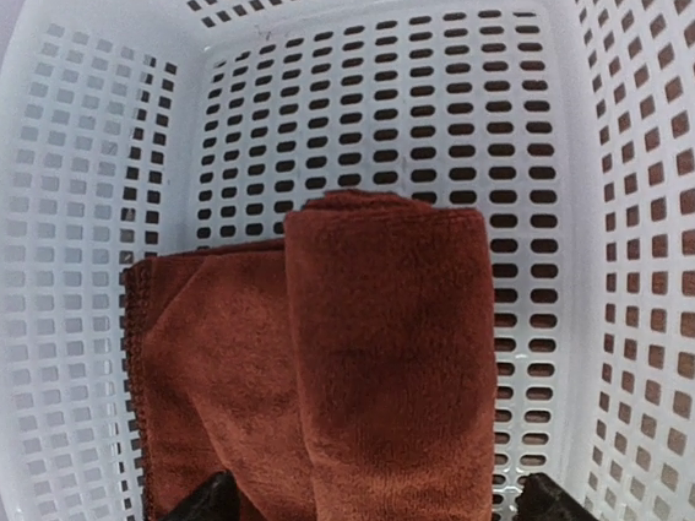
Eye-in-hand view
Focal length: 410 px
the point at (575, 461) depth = 135 mm
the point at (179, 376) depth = 187 mm
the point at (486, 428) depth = 118 mm
